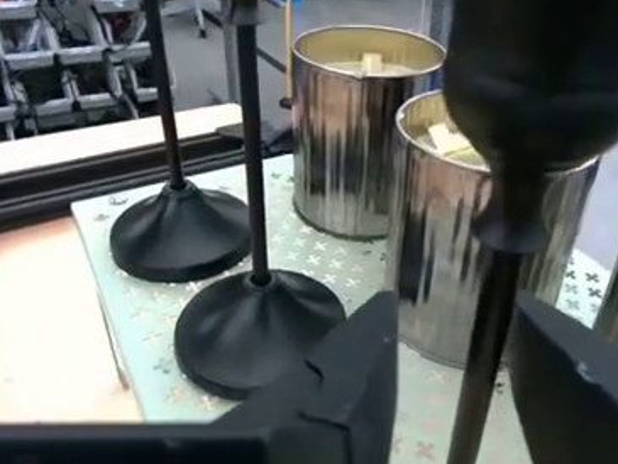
Distance of the point at column 598, row 325 from the lens?
A) 5.5 in
B) 3.8 in
C) 2.6 in
A
How far is the point at column 317, row 193 from where the picture was taken?
A) 2.7 in
B) 4.3 in
C) 11.2 in
D) 7.0 in
C
Does the point at column 127, row 171 lie beyond 50 in of the camera?
A) Yes
B) No
B
Tell me how far into the scene the point at column 170, row 219 sits, measured from the camera.
A) 19.3 in
B) 10.7 in
B
